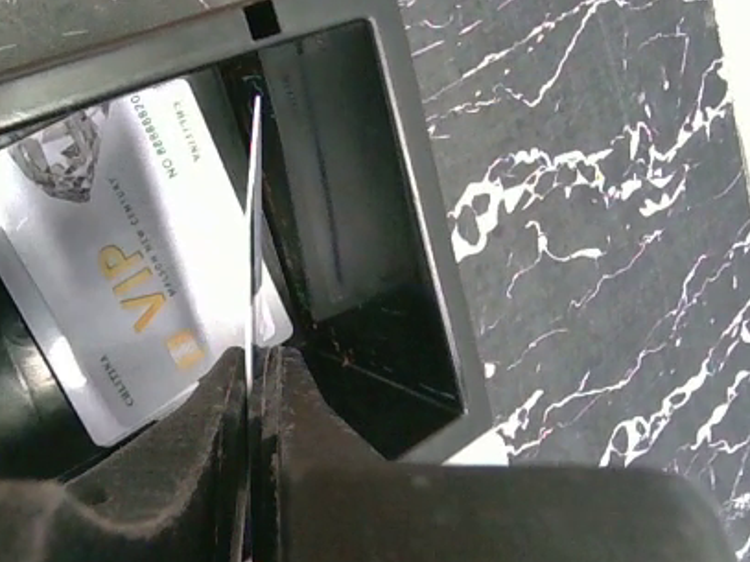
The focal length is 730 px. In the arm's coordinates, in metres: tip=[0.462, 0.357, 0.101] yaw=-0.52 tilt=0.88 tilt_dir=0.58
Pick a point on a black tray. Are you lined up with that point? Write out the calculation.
Black tray: at (338, 10)
Going straight down, the gripper lands at: (145, 308)
Offset right in the picture ≈ 0.017 m
Offset up in the picture ≈ 0.071 m
Picture right, in the arm's axes = (cos(yaw), sin(yaw)) = (cos(-0.52), sin(-0.52)) = (0.868, -0.497)
Picture up, in the arm's axes = (-sin(yaw), cos(yaw)) = (0.497, 0.868)
Move = offset right × picture right + offset up × picture up = 0.017 × (0.868, -0.497) + 0.071 × (0.497, 0.868) = (0.050, 0.053) m
Goal = tip + move = (0.462, 0.357) + (0.050, 0.053) = (0.512, 0.410) m
Distance to move = √(0.050² + 0.053²) = 0.073 m
Lined up (within 0.02 m)? 0.073 ≥ 0.02, so no
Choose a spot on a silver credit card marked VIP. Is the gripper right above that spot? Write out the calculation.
Silver credit card marked VIP: at (100, 258)
Going straight down, the gripper lands at: (145, 308)
Offset right in the picture ≈ -0.012 m
Offset up in the picture ≈ 0.015 m
Picture right, in the arm's axes = (cos(yaw), sin(yaw)) = (cos(-0.52), sin(-0.52)) = (0.868, -0.497)
Picture up, in the arm's axes = (-sin(yaw), cos(yaw)) = (0.497, 0.868)
Move = offset right × picture right + offset up × picture up = -0.012 × (0.868, -0.497) + 0.015 × (0.497, 0.868) = (-0.003, 0.019) m
Goal = tip + move = (0.462, 0.357) + (-0.003, 0.019) = (0.459, 0.376) m
Distance to move = √((-0.003)² + 0.019²) = 0.019 m
Lined up (within 0.02 m)? 0.019 < 0.02, so yes
